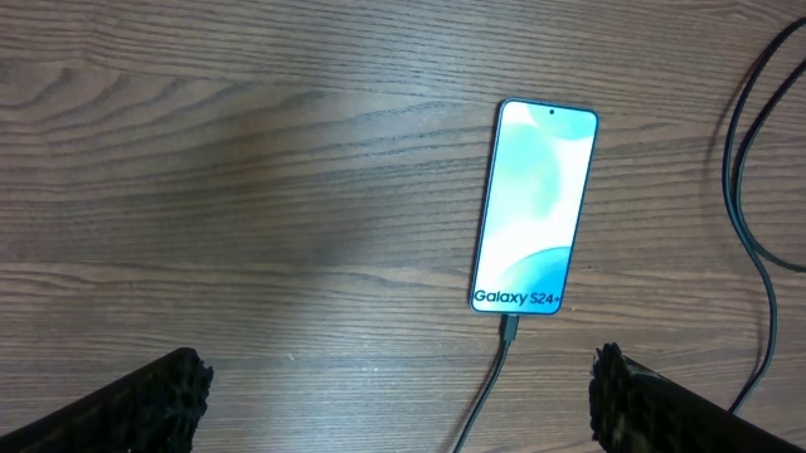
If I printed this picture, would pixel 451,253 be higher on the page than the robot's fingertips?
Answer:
yes
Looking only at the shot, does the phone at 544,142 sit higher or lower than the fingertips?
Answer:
higher
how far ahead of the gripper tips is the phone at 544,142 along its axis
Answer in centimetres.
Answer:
21.6 centimetres
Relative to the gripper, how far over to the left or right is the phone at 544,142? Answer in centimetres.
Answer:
10.0 centimetres to the right
